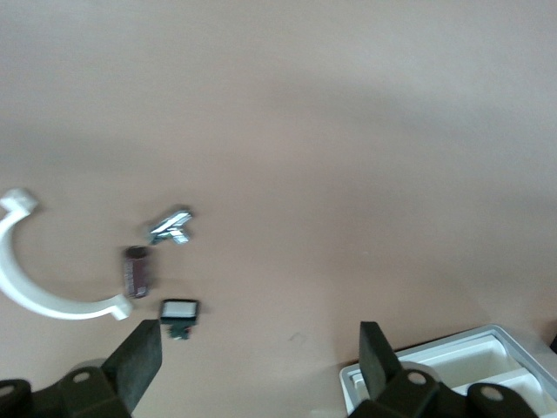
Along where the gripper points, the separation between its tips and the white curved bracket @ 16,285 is 24 cm.
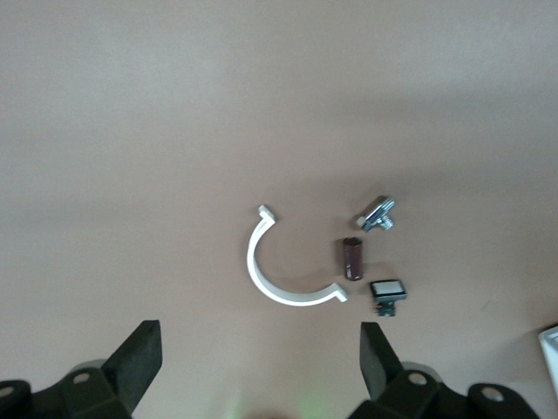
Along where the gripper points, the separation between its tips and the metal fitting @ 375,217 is 33 cm.
